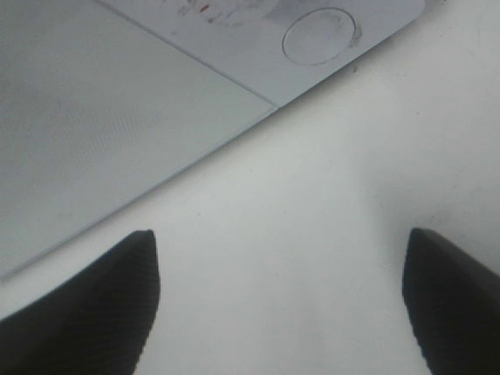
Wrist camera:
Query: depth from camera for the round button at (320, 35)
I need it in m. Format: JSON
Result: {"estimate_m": 0.205}
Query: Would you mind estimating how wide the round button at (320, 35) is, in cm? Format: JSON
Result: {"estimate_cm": 3.5}
